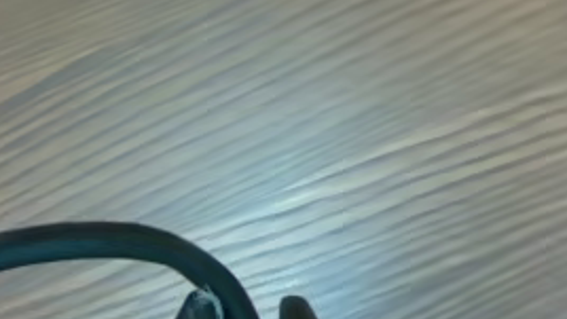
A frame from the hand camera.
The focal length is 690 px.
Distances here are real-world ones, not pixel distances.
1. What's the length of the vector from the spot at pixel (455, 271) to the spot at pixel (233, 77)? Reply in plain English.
Between the spot at pixel (455, 271) and the spot at pixel (233, 77), the distance is 0.160 m.
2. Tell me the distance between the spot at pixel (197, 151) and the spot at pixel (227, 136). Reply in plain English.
The distance separating the spot at pixel (197, 151) and the spot at pixel (227, 136) is roughly 0.018 m.
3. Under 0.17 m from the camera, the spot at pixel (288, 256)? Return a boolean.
False
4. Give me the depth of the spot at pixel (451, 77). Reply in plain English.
The estimated depth of the spot at pixel (451, 77) from the camera is 0.389 m.
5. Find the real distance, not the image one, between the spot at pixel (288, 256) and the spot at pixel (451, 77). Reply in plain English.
The actual distance between the spot at pixel (288, 256) and the spot at pixel (451, 77) is close to 0.136 m.
